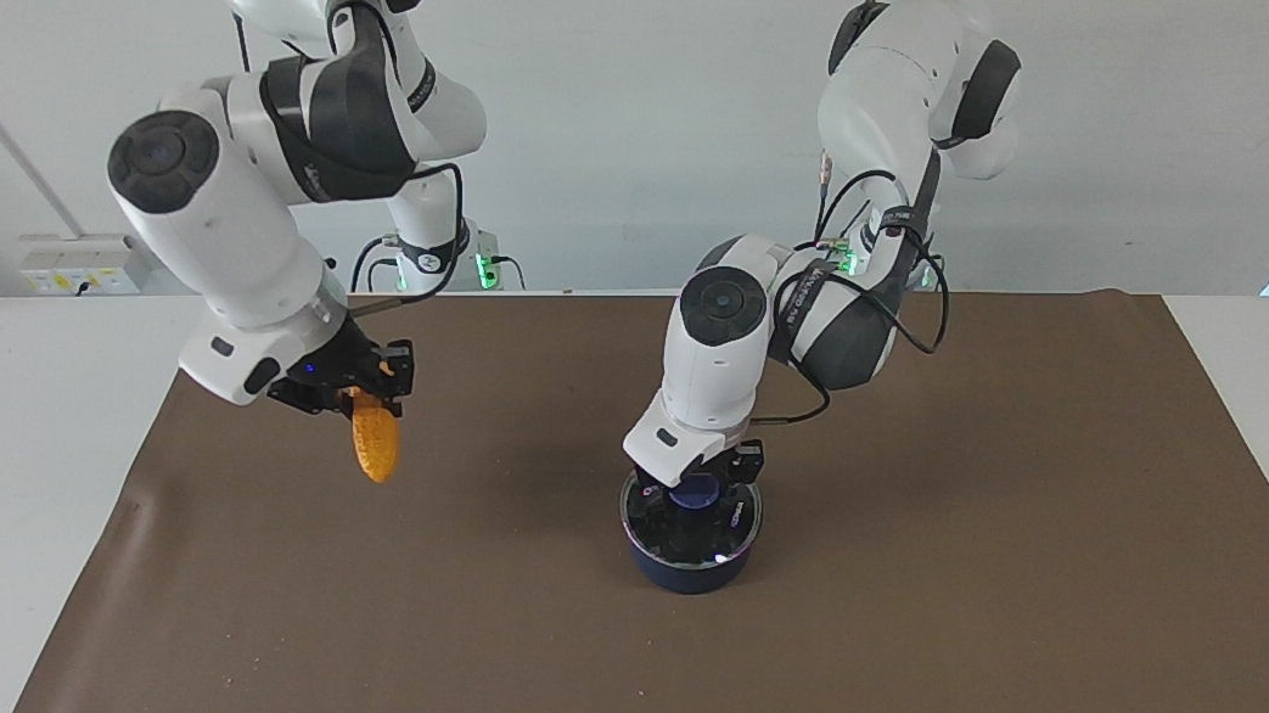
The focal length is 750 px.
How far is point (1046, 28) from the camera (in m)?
1.54
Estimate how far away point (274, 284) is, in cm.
52.8
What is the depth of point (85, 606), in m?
0.90
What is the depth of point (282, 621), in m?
0.90
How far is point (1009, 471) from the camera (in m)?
1.05
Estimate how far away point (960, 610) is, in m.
0.93
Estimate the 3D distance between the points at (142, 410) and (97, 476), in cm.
11.4
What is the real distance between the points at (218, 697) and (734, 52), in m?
1.46
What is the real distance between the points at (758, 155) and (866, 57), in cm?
109.2
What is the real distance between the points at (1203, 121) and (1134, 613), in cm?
140.7
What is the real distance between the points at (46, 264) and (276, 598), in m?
1.53
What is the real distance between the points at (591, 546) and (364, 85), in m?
0.60
